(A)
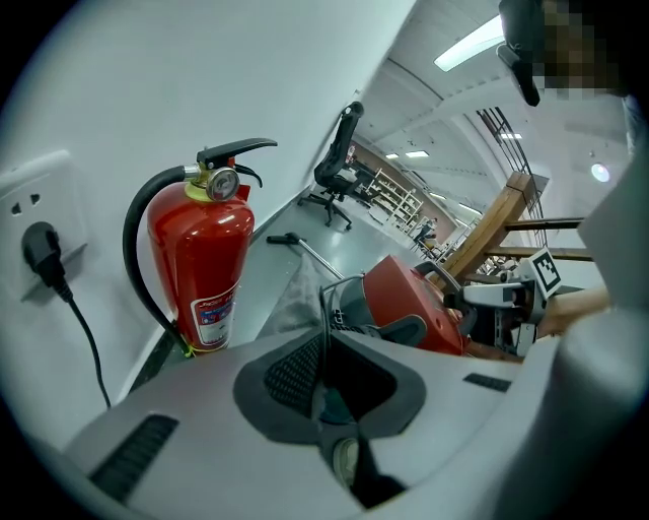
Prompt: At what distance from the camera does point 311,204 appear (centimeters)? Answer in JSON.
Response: {"result_cm": 179.0}

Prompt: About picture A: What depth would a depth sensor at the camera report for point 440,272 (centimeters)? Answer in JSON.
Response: {"result_cm": 21.7}

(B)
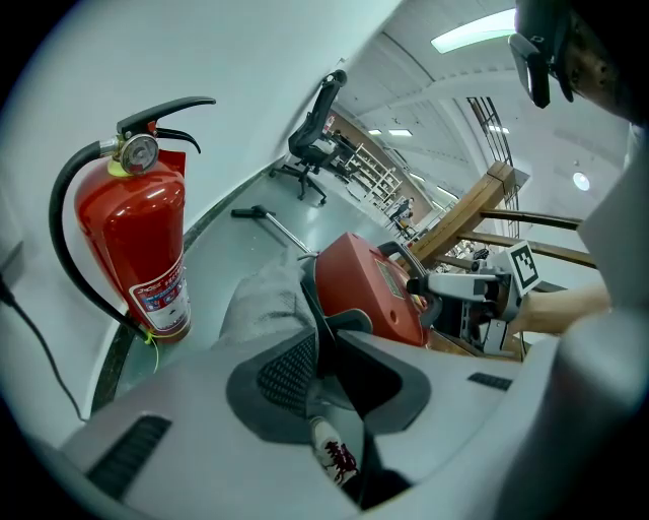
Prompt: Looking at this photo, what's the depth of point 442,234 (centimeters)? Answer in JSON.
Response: {"result_cm": 84.5}

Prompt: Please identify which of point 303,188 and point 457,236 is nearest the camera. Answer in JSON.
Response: {"result": "point 457,236"}

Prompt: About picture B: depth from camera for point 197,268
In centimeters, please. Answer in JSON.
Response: {"result_cm": 42.7}

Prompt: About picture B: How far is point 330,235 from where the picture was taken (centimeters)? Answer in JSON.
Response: {"result_cm": 125.7}

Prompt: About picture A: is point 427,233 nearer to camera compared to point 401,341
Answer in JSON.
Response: {"result": false}

